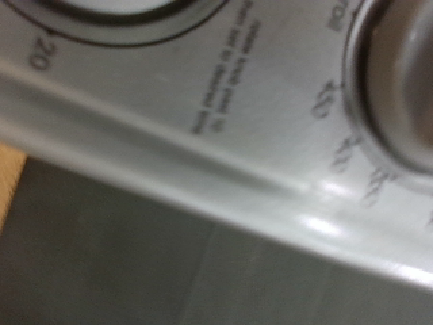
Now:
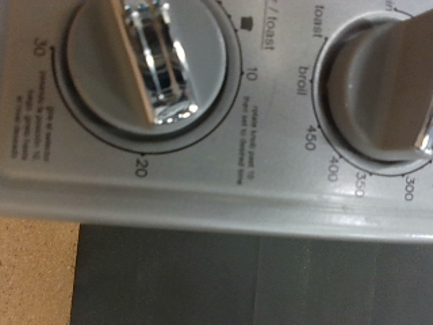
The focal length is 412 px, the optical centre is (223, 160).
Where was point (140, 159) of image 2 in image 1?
[43, 38]
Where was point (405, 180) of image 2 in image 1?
[432, 202]
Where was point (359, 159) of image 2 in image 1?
[383, 151]
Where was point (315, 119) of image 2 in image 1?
[341, 74]
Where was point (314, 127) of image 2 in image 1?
[335, 85]
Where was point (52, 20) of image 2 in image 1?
out of view
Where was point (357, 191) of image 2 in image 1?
[365, 198]
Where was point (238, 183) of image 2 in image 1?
[195, 131]
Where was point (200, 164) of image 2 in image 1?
[144, 83]
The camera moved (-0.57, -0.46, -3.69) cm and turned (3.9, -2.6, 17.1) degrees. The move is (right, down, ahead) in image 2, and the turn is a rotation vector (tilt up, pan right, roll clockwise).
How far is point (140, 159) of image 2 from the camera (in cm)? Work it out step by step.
Same point in image 1: (43, 38)
Lens distortion: small
With the camera's turn undone = (43, 38) rotated by (-3.9, 2.6, -17.1) degrees = (44, 123)
Parallax in x = 44 - 140 = -96 px
Pixels from centre = 44 - 223 = -179 px
Depth = (focal length * move right - pixels from centre * move ahead) / parallax = (412 * (-0.57) - (-179) * (-3.69)) / (-96) = (-234.84 - 660.51) / (-96) = -895.35 / (-96) = 9.3 cm
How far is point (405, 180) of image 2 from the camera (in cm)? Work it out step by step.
Same point in image 1: (432, 202)
Lens distortion: small
With the camera's turn undone = (432, 202) rotated by (-3.9, 2.6, -17.1) degrees = (464, 163)
Parallax in x = 464 - 405 = 59 px
Pixels from centre = 464 - 223 = 241 px
Depth = (focal length * move right - pixels from centre * move ahead) / parallax = (412 * (-0.57) - 241 * (-3.69)) / 59 = (-234.84 - (-889.29)) / 59 = 654.45 / 59 = 11.1 cm
